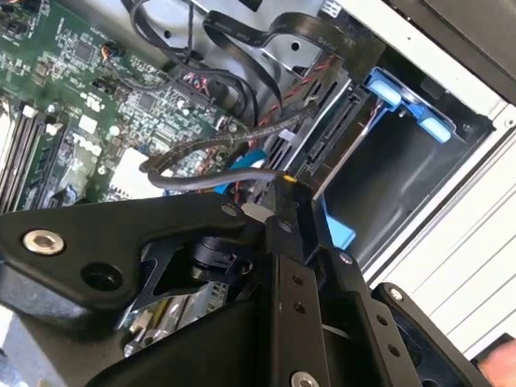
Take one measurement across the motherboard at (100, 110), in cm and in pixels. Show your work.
True span ≈ 18.9 cm
Endpoints: (5, 110), (222, 110)
Span in the image = 222 − 5 = 217 px
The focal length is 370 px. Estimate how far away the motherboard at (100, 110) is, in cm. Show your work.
Depth = focal length × true span ÷ span in the image = 370 × 18.9 ÷ 217 = 32.2 cm
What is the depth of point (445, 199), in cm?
18.9
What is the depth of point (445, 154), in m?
0.200
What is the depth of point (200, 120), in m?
0.318
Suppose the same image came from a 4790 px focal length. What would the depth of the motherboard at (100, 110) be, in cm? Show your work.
Depth = focal length × true span ÷ span in the image = 4790 × 18.9 ÷ 217 = 417.2 cm
